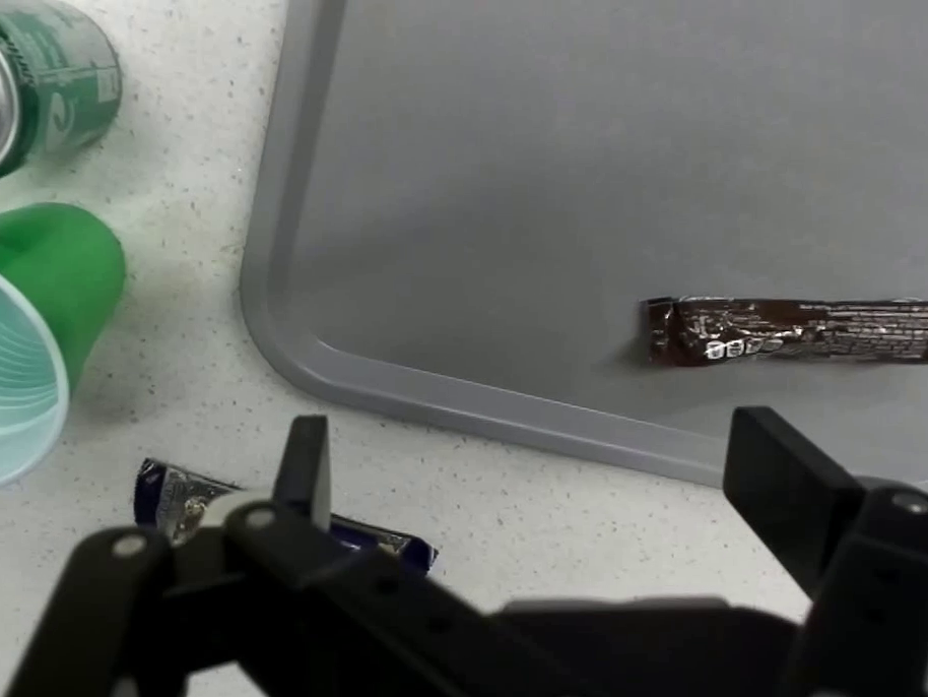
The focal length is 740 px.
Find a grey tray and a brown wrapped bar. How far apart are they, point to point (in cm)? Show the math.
Grey tray: pixel (546, 182), depth ~ 32.9 cm
Brown wrapped bar: pixel (803, 332), depth ~ 33.5 cm
Gap in the image plane ~ 13.5 cm
Depth gap = 33.5 - 32.9 = 0.6 cm
Straight-line distance = sqrt(gap in the image plane**2 + depth gap**2) = sqrt(13.5**2 + 0.6**2) = 13.5 cm
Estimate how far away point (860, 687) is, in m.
0.071
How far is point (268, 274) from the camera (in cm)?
33.2
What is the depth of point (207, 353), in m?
0.366
